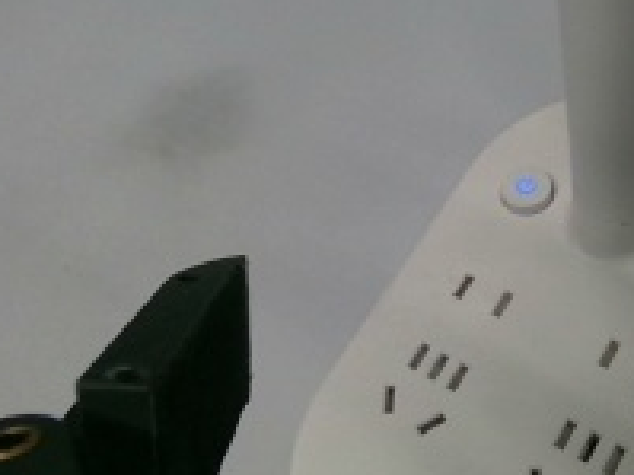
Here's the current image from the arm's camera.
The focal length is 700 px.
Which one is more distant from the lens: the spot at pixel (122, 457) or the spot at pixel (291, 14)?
the spot at pixel (291, 14)

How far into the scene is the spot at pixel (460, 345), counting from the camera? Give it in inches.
7.3 inches

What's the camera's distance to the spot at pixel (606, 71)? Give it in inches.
5.1 inches

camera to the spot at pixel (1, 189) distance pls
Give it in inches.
13.5 inches

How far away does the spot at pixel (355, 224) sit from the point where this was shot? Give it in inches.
10.1 inches

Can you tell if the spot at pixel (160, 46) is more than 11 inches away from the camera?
yes

